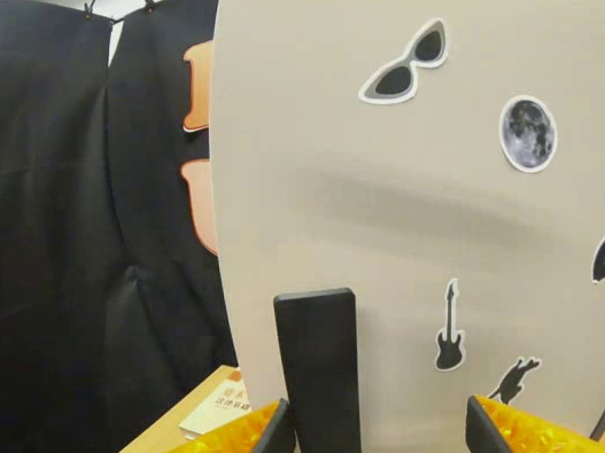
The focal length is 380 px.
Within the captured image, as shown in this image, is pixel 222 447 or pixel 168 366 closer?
pixel 222 447

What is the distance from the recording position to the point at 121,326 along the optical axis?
96.1 centimetres

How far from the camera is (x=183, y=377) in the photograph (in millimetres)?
1040

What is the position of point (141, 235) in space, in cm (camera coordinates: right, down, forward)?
(-45.9, 2.2, 100.1)

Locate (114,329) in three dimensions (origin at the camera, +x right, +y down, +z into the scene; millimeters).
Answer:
(-554, 318, 945)

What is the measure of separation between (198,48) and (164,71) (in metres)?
0.126

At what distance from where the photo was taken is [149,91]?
953 mm

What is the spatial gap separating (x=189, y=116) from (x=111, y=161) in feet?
1.040

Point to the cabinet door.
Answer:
(439, 201)

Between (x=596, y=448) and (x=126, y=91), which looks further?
(x=126, y=91)

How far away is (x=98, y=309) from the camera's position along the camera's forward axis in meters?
0.925

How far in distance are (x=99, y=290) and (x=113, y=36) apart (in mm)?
943

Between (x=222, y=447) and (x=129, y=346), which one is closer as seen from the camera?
(x=222, y=447)

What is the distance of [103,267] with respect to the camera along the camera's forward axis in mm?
959

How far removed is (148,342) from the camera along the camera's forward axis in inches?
39.77

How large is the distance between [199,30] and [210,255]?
0.703 metres

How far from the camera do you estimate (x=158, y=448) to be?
580 mm

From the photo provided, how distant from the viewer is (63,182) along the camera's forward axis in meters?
0.897
